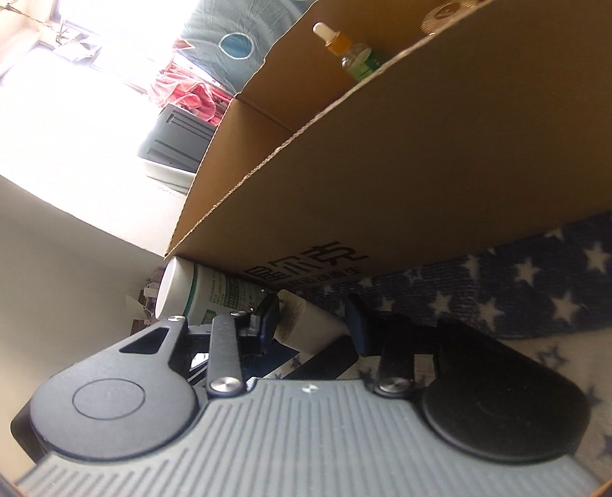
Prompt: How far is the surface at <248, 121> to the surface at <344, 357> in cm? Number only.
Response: 29.0

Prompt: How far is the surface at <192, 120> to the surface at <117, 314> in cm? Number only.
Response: 115.3

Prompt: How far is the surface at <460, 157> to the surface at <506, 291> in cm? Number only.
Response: 9.1

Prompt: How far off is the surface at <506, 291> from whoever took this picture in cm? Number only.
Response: 12.3

